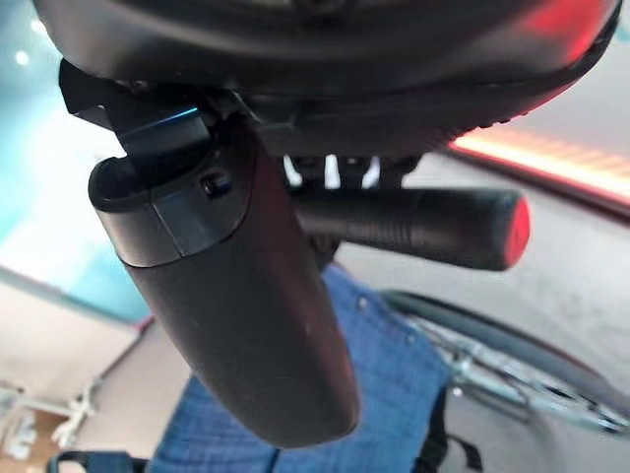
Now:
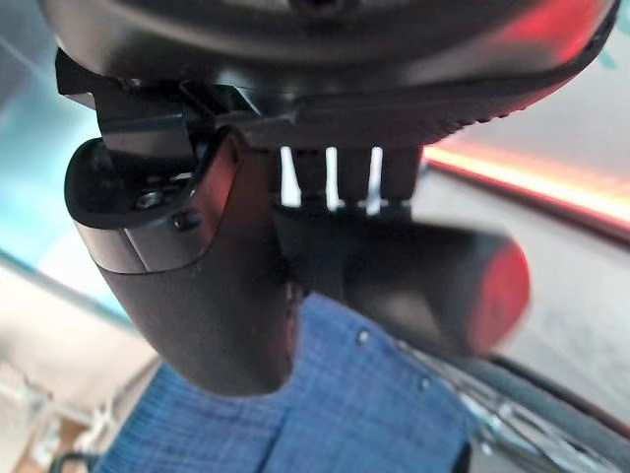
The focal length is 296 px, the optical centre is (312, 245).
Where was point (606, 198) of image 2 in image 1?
[570, 166]
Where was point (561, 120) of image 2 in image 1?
hidden
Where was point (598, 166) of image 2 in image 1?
[566, 136]
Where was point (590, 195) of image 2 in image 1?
[555, 164]
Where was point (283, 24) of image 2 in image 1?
on the gripper
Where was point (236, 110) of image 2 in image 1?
on the gripper
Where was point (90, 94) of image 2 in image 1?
on the gripper
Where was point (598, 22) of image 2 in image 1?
on the gripper
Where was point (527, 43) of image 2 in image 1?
on the gripper
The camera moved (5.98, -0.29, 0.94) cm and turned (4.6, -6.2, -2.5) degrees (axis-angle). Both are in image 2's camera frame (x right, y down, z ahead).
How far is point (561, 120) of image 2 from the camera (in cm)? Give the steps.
Match in image 1: hidden, so can't triangulate
Depth ≈ 57.8 cm
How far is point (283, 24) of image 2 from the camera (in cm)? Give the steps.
Match in image 1: it moves with the camera, so can't triangulate
Depth ≈ 4.4 cm
